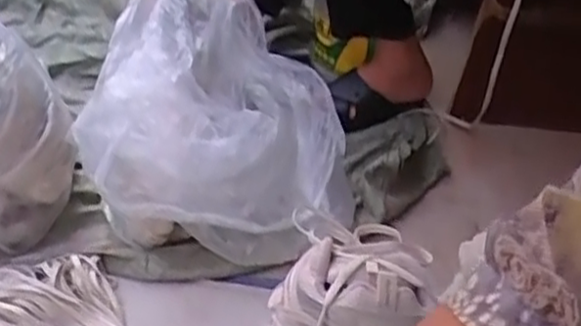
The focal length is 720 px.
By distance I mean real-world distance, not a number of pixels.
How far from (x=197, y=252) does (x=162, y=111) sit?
0.676 ft

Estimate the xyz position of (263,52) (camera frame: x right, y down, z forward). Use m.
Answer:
(-0.044, -0.179, 1.168)

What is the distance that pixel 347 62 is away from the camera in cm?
145.6

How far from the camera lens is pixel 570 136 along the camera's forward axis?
139.4cm

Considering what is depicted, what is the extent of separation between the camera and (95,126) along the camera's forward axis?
35.93 inches

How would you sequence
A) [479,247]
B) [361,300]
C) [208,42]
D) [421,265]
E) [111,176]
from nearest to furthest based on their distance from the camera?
[361,300] < [421,265] < [479,247] < [111,176] < [208,42]

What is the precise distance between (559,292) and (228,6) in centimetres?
91.7

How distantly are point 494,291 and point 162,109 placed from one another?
701 mm

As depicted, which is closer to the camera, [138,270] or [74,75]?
[138,270]

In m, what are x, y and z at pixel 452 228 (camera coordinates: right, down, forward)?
(0.262, 0.106, 1.181)

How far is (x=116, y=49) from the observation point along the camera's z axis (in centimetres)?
112.6

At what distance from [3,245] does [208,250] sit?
0.274 metres

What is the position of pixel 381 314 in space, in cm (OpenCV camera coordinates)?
(7.6, 12.6, 60.8)

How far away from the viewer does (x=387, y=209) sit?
115.3 cm

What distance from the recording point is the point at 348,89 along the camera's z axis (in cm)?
132.4

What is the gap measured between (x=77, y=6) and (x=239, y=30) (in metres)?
0.528

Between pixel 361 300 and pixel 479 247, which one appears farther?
pixel 479 247

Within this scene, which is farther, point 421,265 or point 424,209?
point 424,209

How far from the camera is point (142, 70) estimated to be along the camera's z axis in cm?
107.3

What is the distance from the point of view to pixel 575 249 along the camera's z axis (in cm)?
29.1

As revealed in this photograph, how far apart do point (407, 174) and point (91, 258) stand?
528 mm

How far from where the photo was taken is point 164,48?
43.09 inches

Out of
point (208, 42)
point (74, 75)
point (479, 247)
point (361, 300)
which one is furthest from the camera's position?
point (74, 75)
